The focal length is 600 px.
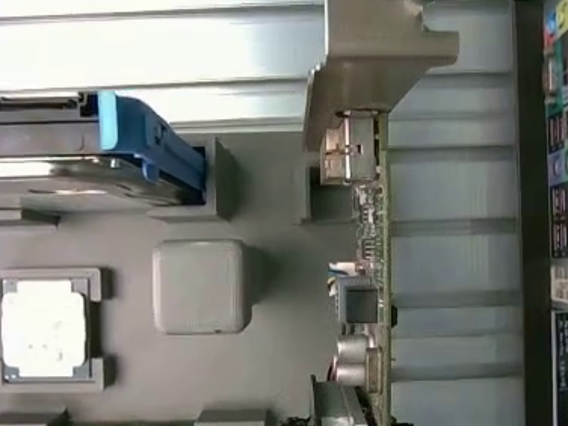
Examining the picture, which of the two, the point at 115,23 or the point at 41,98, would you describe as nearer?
the point at 41,98

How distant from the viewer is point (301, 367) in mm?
316

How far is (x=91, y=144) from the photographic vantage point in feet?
0.575

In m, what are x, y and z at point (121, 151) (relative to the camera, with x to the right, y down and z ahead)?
(-0.045, -0.017, 0.168)

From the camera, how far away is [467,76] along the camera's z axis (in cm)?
32.3

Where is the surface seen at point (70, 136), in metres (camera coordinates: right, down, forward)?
(-0.061, -0.021, 0.176)

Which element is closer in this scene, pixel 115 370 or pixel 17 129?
pixel 17 129

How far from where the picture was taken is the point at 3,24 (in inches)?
13.44

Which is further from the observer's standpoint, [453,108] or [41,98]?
[453,108]

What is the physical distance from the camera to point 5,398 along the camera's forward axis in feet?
1.042

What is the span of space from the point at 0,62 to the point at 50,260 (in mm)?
113

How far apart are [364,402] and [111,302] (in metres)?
0.210

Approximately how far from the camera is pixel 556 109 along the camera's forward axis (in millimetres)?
290

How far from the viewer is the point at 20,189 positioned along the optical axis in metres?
0.210

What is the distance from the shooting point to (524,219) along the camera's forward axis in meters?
0.301

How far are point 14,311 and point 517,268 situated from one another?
0.266 m

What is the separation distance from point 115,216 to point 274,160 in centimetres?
9.0

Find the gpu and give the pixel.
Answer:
[372,274]
